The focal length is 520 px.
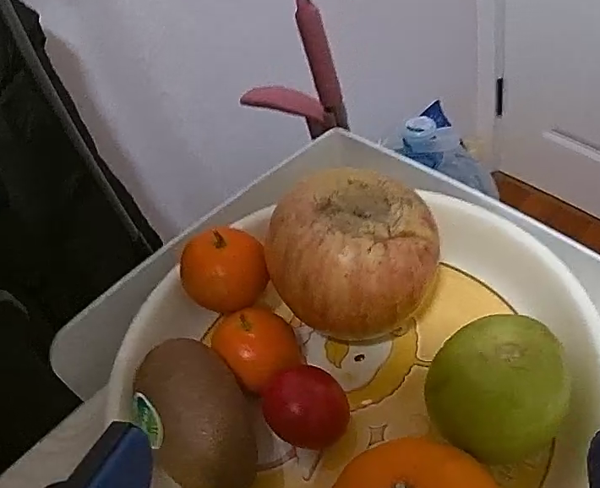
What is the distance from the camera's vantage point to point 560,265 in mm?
195

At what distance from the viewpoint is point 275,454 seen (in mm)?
196

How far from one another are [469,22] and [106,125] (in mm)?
839

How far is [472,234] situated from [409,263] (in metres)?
0.06

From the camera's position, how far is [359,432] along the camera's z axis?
195 millimetres

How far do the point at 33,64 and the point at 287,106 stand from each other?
0.774ft

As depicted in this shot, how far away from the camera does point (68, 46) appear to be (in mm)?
574

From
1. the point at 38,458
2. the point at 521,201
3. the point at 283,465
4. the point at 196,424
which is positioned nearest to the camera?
the point at 196,424

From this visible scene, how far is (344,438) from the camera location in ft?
0.64

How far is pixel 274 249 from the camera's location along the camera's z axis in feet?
0.66

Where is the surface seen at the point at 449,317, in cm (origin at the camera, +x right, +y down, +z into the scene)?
(6.6, 3.2, 22.2)

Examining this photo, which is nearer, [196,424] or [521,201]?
[196,424]

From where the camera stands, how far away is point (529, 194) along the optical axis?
1285 millimetres

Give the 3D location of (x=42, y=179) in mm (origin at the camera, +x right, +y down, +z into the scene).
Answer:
(-254, -66, 464)

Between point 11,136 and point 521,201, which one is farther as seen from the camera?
point 521,201

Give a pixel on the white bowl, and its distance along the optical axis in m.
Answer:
(593, 348), 0.167 m

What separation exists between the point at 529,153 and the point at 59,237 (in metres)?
1.14

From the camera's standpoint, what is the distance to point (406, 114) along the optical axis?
3.568ft
